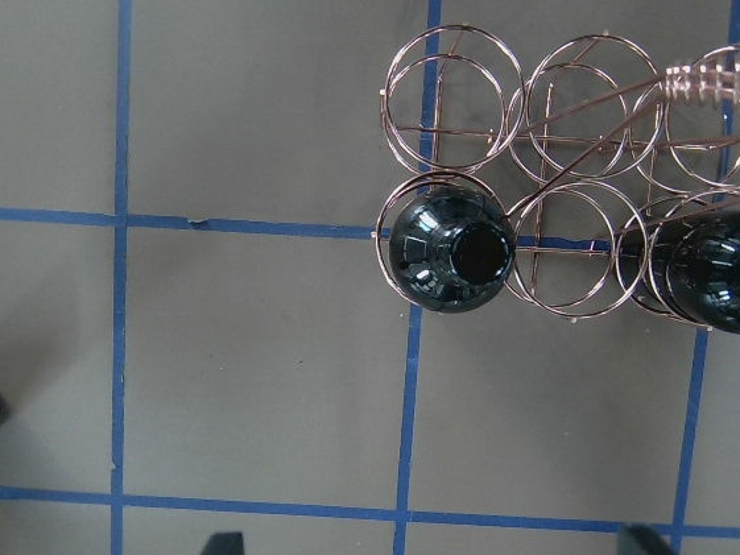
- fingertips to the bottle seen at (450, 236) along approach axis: 103 mm.
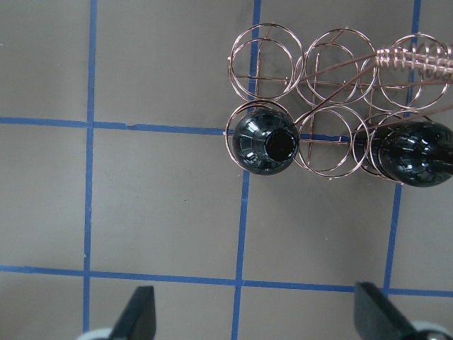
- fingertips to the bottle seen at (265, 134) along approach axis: 107 mm.
